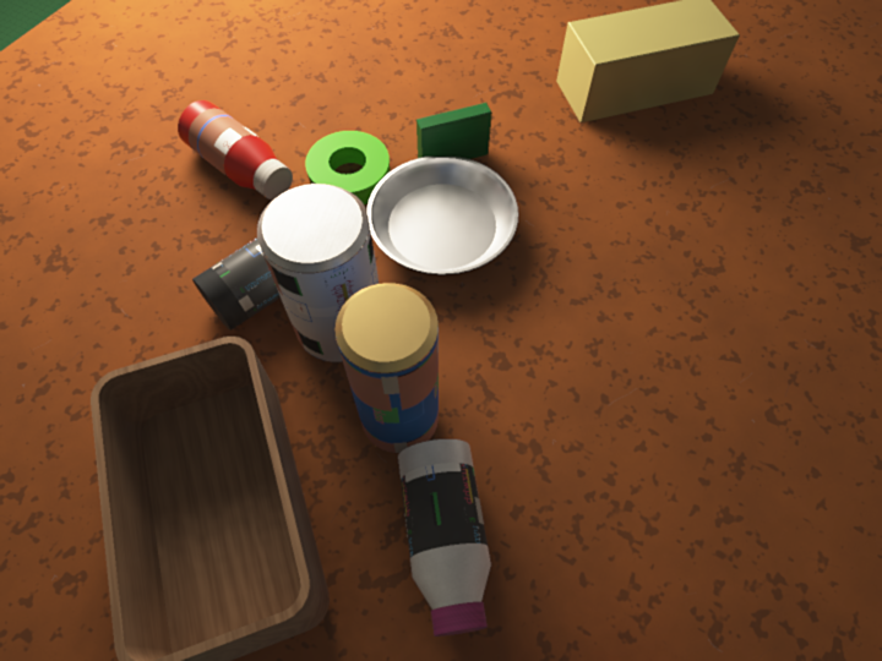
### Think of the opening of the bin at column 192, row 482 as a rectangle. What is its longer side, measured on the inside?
162 mm

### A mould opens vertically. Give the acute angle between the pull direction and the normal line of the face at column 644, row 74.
90°

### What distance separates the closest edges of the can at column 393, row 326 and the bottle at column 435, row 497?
9 mm

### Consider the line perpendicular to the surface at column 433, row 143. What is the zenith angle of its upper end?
90°

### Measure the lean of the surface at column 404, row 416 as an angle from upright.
0°

